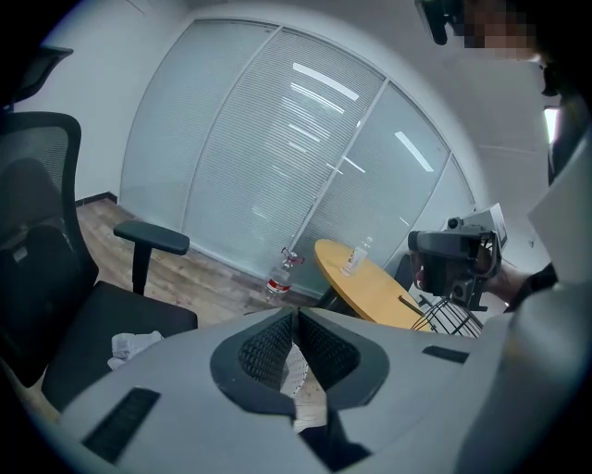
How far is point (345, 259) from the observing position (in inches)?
36.94

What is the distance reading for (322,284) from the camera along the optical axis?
61.15 inches

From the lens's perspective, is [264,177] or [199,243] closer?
[264,177]

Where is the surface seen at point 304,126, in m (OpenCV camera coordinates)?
(0.064, -0.920, 0.939)

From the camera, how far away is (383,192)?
1.157m

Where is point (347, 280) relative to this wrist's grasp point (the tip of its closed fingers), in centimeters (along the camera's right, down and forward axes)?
(24.3, 14.5, 54.7)

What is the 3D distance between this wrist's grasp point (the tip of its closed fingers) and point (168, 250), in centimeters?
40.0

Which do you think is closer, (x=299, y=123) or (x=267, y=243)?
(x=299, y=123)

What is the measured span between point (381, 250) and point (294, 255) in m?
0.973

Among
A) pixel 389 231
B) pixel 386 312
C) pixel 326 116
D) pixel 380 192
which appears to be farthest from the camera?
pixel 389 231

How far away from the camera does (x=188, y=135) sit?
2.848 feet

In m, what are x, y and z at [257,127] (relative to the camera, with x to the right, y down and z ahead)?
(-0.315, -0.912, 0.921)

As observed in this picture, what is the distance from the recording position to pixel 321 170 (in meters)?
1.088

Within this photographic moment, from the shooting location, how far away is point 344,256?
0.972 m

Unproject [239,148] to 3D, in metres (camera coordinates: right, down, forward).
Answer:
(-0.473, -0.754, 0.976)

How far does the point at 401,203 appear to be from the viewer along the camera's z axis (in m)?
1.198

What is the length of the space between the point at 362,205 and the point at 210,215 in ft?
4.647

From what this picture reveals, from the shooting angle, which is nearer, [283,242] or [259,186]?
[259,186]

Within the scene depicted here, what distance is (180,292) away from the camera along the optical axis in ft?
2.756

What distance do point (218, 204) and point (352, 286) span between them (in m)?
1.231

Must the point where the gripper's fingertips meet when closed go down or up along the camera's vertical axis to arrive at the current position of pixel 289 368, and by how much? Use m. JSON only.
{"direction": "down", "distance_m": 0.592}

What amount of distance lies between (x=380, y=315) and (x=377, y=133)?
4.546 feet

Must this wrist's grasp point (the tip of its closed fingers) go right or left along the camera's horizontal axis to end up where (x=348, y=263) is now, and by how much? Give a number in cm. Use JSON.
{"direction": "right", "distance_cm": 25.5}

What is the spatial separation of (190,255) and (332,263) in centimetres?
132.8

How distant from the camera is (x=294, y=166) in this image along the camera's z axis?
1.067 meters

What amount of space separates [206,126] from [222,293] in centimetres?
143.4

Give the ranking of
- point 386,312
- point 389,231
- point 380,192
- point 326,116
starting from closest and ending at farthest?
point 386,312, point 326,116, point 380,192, point 389,231
